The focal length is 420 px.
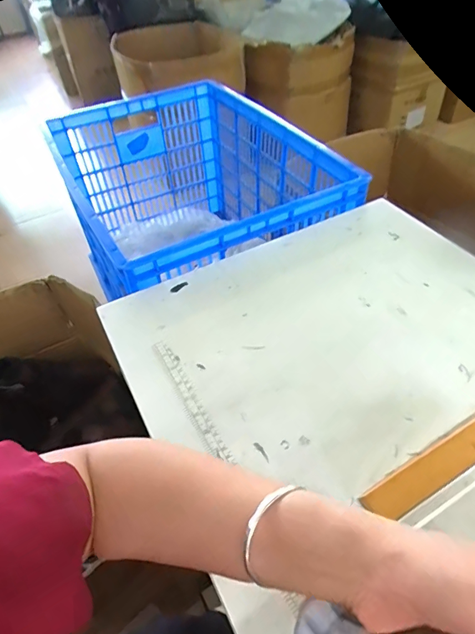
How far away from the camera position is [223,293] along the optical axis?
2.105 ft

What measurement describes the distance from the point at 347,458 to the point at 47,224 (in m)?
2.46

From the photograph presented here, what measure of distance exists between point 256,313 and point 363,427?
0.22 metres

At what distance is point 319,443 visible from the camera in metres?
0.47

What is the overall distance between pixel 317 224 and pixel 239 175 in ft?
1.90

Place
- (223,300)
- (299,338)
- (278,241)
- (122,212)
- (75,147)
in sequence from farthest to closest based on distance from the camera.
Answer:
(122,212) > (75,147) > (278,241) > (223,300) > (299,338)

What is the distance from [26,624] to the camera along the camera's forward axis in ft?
0.70

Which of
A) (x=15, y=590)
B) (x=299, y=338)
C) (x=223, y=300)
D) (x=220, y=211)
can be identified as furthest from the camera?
(x=220, y=211)

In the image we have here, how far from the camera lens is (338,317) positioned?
0.58 m

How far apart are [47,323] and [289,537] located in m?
0.98

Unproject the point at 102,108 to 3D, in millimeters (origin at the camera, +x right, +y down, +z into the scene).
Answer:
(-342, -529, 1072)

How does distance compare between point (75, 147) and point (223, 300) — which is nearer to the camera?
point (223, 300)

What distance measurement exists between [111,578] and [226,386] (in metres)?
0.41

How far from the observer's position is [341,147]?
3.890ft

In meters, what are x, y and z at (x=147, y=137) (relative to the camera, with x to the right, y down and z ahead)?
(-0.252, -0.502, 1.185)

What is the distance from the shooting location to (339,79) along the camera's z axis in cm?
206.8

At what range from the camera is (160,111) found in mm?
1145

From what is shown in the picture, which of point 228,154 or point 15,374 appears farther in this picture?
point 228,154

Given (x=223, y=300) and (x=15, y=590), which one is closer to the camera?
(x=15, y=590)

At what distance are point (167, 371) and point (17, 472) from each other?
11.67 inches

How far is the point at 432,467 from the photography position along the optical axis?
41.7 centimetres

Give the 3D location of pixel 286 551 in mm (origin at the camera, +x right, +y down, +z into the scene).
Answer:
(29, 140, 253)

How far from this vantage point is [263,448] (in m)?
0.47
